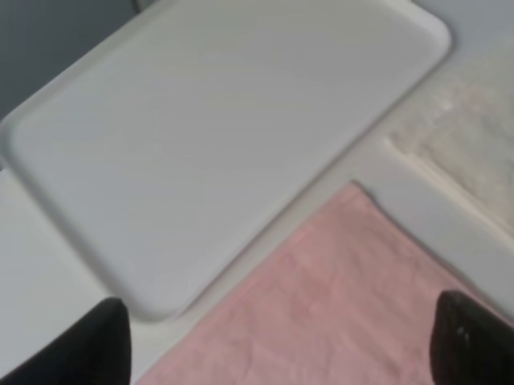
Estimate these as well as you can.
**I need to know which of the pink towel at pixel (337, 297) and the cream towel at pixel (466, 153) is closer to the gripper fingertips.**
pink towel

